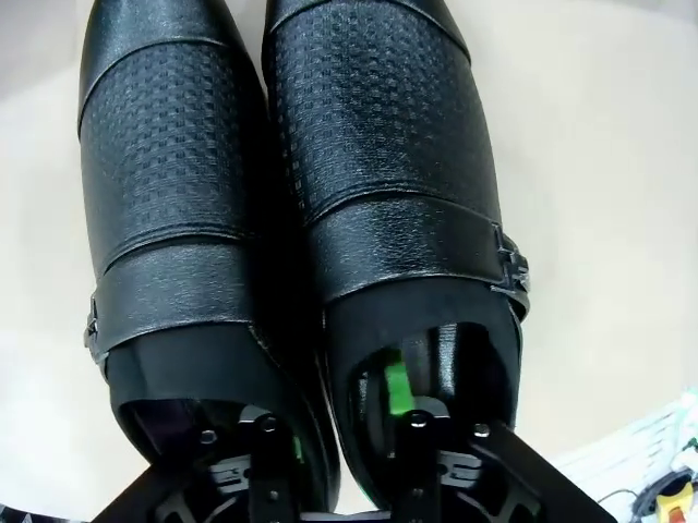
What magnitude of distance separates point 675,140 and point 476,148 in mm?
187

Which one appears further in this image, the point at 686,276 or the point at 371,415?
the point at 686,276

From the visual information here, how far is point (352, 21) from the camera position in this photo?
4.37 inches

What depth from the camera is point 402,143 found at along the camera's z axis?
0.108 meters

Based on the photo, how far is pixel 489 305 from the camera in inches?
3.99

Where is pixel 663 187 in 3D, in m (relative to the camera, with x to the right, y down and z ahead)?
(0.202, -0.051, 0.192)

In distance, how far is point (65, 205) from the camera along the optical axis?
164 millimetres

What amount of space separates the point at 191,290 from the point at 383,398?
59mm

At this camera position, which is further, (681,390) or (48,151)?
(681,390)

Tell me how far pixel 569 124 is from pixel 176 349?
20.5 cm

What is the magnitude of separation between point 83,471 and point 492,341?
285mm

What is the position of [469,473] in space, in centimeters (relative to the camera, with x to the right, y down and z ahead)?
(3.2, 5.5, 9.2)

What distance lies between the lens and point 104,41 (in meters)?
0.110

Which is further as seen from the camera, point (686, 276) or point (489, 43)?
point (686, 276)

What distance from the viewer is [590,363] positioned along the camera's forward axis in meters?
0.223

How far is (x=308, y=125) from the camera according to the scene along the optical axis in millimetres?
111

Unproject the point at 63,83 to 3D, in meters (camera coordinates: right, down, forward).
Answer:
(-0.142, -0.092, 0.145)

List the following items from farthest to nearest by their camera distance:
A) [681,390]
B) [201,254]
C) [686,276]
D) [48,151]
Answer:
[681,390] → [686,276] → [48,151] → [201,254]

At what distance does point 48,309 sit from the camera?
178 mm

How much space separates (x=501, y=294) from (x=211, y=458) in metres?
0.091

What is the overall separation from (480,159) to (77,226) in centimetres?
18.7

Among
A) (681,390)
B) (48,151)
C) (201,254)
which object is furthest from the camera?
(681,390)

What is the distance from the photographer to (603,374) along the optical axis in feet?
0.747
